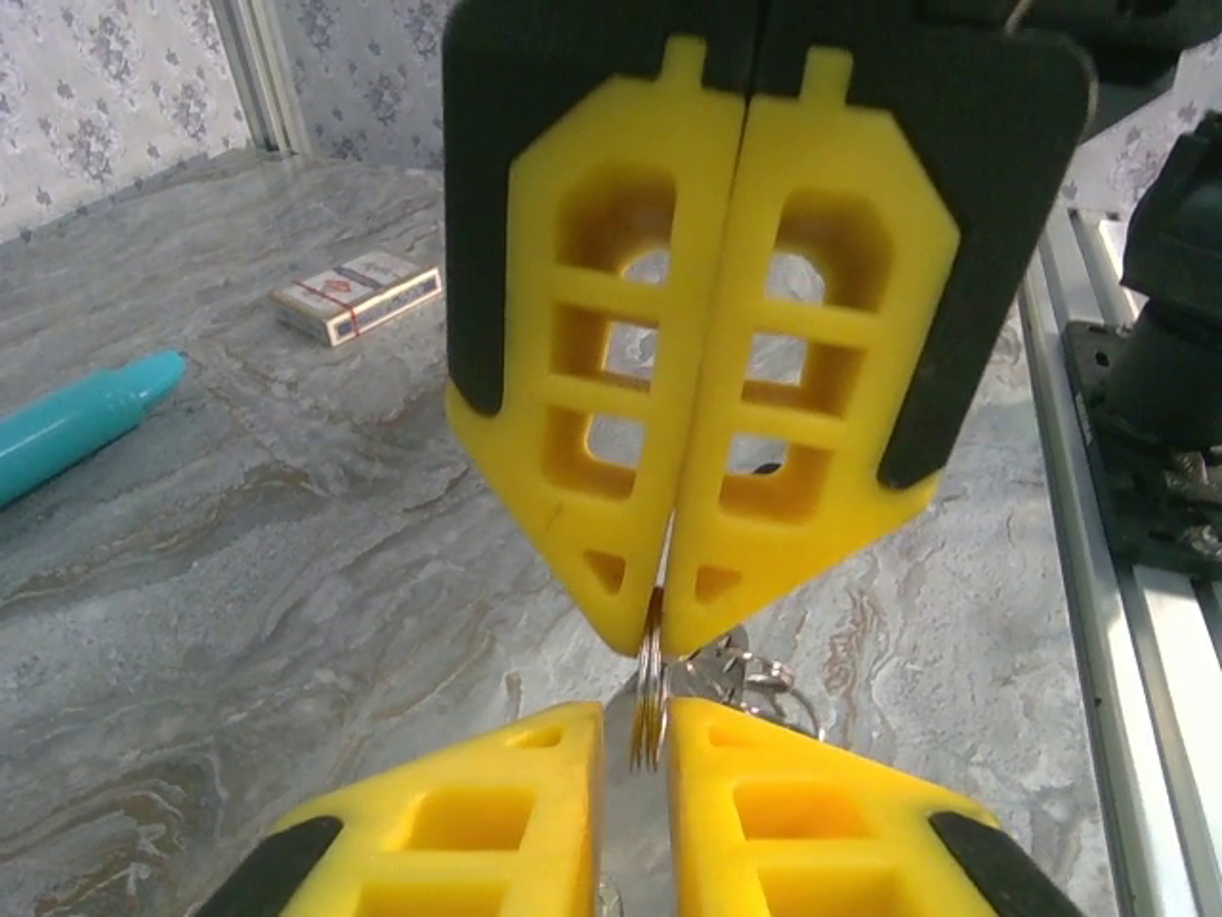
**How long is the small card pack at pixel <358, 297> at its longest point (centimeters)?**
9.6 cm

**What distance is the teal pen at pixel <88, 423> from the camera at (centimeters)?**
35.8 cm

